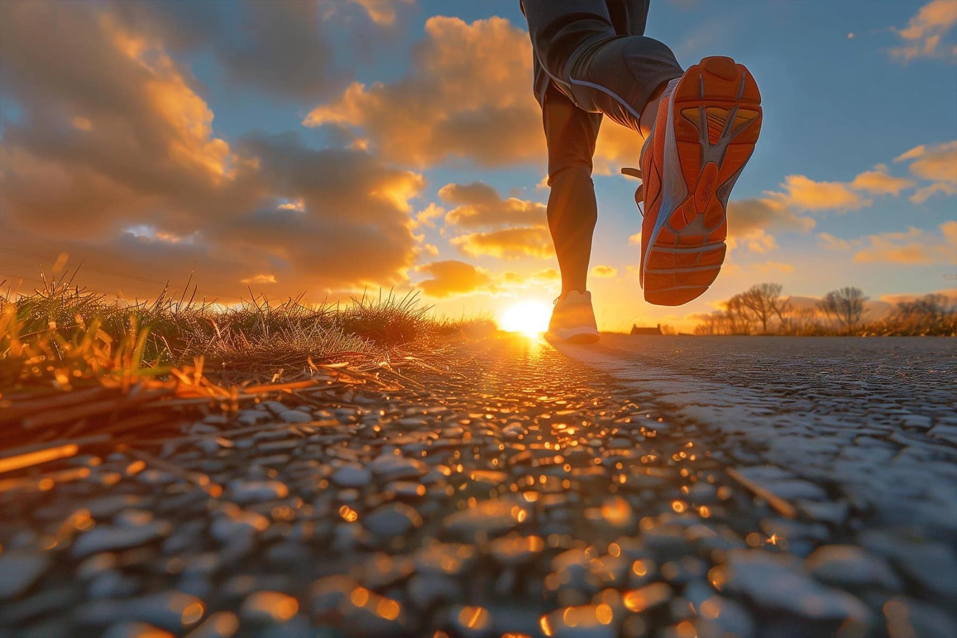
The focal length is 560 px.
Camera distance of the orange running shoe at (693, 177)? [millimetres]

627

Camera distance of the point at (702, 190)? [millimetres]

640

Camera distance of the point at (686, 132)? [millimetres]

594

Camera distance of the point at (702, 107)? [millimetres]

574

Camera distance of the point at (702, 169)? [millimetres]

622

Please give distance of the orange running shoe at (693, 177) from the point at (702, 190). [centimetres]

2.3

